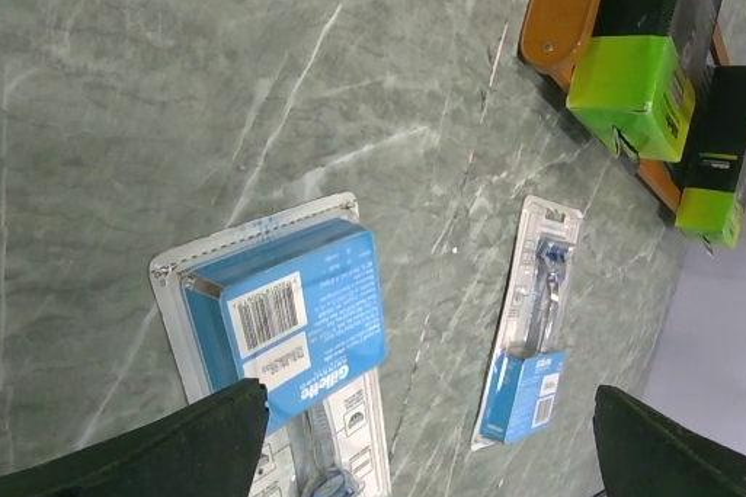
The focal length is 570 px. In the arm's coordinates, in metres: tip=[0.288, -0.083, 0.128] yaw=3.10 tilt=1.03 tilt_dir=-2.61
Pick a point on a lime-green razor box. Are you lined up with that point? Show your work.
Lime-green razor box: pixel (636, 83)
Where the gripper would land if lowered vertically: (200, 309)
Offset right in the image ≈ 0.257 m
Offset up in the image ≈ 0.080 m
Image right, in the arm's axes = (cos(yaw), sin(yaw)) = (cos(3.10), sin(3.10)) = (-0.999, 0.042)
Image up, in the arm's axes = (-sin(yaw), cos(yaw)) = (-0.042, -0.999)
Move = offset right × image right + offset up × image up = 0.257 × (-0.999, 0.042) + 0.080 × (-0.042, -0.999) = (-0.260, -0.069) m
Goal = tip + move = (0.288, -0.083) + (-0.260, -0.069) = (0.028, -0.152) m
Length of the move = √((-0.260)² + (-0.069)²) = 0.269 m
Lined up (within 0.02 m)? 0.269 ≥ 0.02, so no
